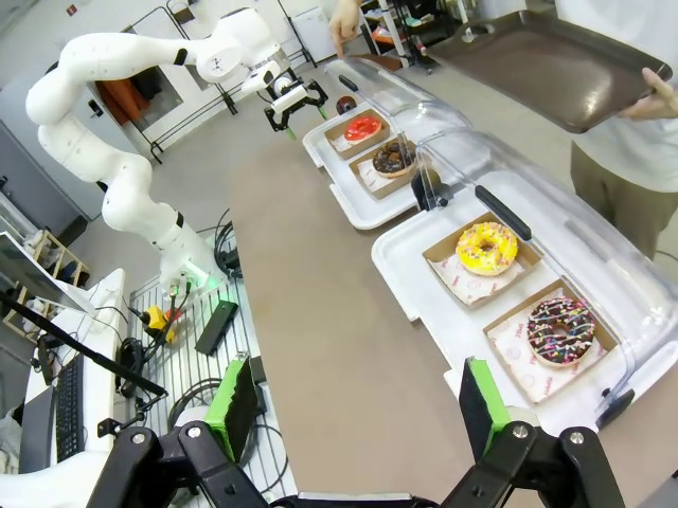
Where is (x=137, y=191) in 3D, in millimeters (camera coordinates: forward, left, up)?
(834, 491, 173)

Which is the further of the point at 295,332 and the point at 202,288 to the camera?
the point at 202,288

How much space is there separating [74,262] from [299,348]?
327.4cm

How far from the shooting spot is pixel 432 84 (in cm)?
275.6

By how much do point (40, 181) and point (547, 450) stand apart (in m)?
4.844

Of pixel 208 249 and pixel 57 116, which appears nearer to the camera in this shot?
pixel 57 116

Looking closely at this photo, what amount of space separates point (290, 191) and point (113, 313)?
2.322ft

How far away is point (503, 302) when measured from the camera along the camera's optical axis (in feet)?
1.716

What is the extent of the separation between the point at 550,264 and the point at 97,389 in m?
1.124

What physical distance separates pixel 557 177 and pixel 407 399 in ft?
5.595

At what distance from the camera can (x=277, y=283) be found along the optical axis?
2.449 ft

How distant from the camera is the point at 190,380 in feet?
2.860

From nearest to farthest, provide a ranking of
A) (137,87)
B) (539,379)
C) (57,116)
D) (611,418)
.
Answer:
(611,418)
(539,379)
(57,116)
(137,87)

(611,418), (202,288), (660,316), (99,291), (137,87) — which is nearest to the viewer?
(660,316)

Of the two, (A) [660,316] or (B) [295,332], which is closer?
(A) [660,316]

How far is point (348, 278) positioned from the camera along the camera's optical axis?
2.234ft

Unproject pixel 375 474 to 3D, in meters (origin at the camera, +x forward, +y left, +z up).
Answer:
(0.456, -0.047, -0.282)

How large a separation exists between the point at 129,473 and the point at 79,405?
111.1 cm

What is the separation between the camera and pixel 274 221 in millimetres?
873

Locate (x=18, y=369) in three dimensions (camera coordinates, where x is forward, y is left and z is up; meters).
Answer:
(2.047, 2.384, -0.799)

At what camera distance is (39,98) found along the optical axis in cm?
58.8

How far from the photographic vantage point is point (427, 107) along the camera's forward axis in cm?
61.0

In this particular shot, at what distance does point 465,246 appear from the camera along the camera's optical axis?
57.9 centimetres
